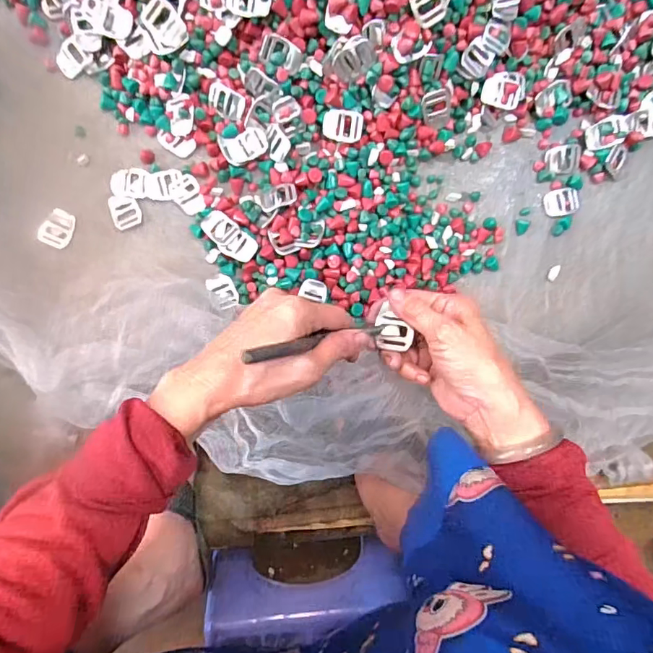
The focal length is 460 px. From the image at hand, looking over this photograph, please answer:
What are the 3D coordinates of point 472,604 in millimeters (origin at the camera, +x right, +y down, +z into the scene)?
(69, 130, 216)

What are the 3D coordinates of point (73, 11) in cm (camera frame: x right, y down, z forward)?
(-24.8, -30.8, 45.0)

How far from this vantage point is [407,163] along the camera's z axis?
0.493m

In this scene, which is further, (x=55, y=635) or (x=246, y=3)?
(x=246, y=3)

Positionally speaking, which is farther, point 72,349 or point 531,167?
point 531,167

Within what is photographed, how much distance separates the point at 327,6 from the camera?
42.3 cm

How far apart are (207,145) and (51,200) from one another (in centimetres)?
17.6

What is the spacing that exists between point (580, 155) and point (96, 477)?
1.785 feet

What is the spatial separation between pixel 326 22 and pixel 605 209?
0.351m

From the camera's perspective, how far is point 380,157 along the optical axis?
480 millimetres

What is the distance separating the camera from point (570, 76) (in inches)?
18.82

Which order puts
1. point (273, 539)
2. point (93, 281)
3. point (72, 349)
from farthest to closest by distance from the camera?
point (273, 539) → point (93, 281) → point (72, 349)

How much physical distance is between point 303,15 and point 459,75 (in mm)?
167

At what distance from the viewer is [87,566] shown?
0.239m

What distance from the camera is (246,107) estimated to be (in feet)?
1.550

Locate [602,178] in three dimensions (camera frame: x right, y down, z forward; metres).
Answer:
(0.299, -0.161, 0.498)

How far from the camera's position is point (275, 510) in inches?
20.65

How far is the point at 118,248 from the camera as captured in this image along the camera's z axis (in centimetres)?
48.9

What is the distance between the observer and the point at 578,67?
477 mm

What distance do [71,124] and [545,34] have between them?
0.499 m

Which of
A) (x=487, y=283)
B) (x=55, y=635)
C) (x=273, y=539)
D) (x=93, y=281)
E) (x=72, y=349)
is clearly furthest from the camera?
(x=273, y=539)

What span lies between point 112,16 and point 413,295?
1.310ft

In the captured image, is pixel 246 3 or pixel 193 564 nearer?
pixel 246 3
